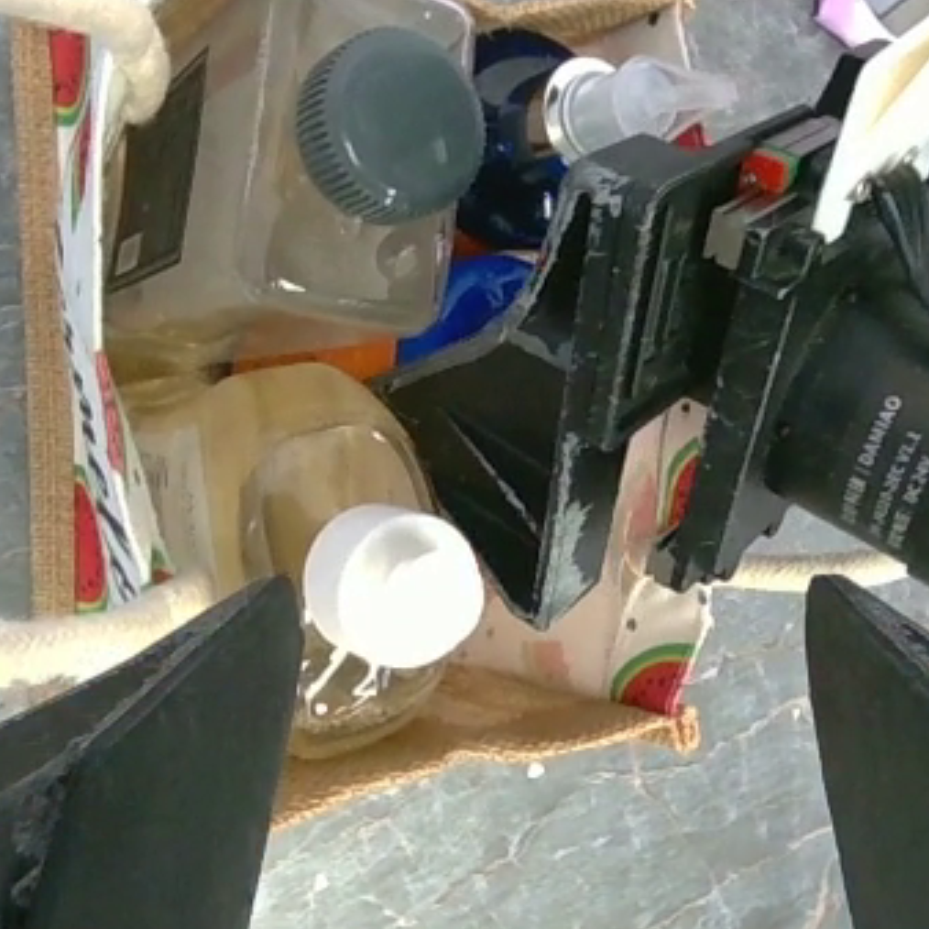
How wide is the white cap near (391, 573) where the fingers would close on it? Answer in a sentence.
Side to side, the width of the white cap near (391, 573) is about 36 mm.
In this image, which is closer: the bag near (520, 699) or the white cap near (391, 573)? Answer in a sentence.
Of the bag near (520, 699) and the white cap near (391, 573), the one in front from the camera's view is the white cap.
